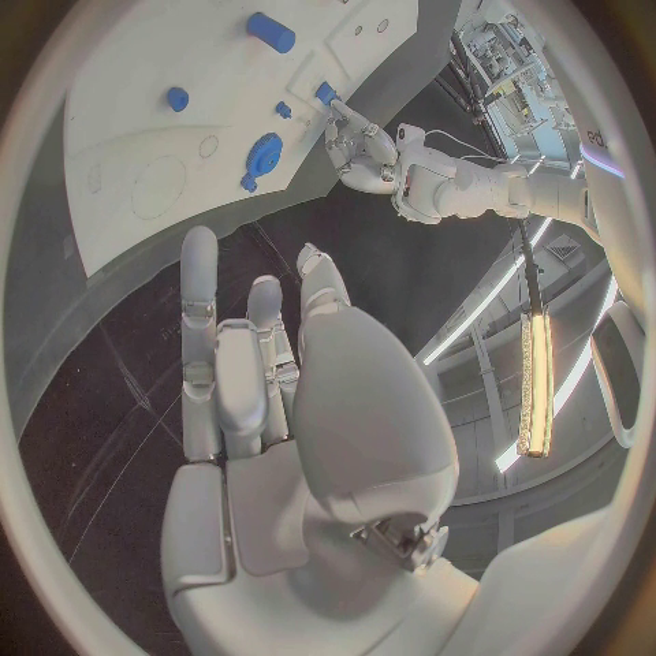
The surface at 164,422 sits forty-seven centimetres from the camera.
The surface at 477,427 sits one hundred eighty-six centimetres from the camera.
The surface at 422,320 sits one hundred twenty centimetres from the camera.
The surface at 175,465 sits forty-four centimetres from the camera.
